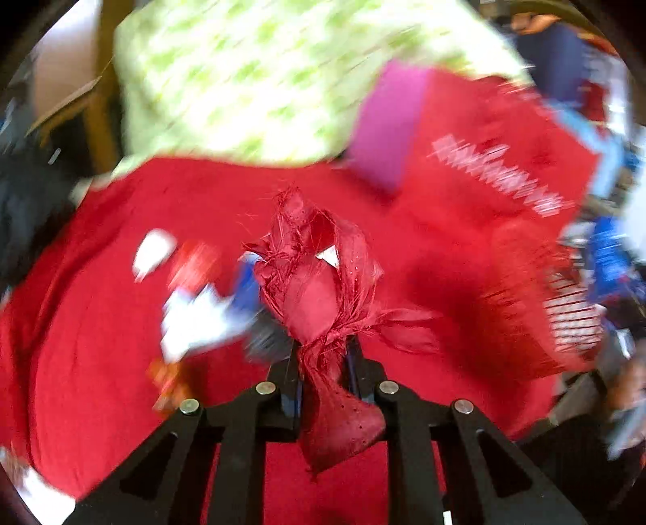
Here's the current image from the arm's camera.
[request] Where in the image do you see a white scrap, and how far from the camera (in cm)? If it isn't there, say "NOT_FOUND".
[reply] 154,250, 33.9 centimetres
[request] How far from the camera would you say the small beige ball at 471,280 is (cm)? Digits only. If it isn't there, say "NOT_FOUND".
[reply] NOT_FOUND
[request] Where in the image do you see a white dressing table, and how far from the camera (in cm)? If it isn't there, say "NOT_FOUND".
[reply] NOT_FOUND
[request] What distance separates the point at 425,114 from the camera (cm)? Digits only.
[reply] 33.2
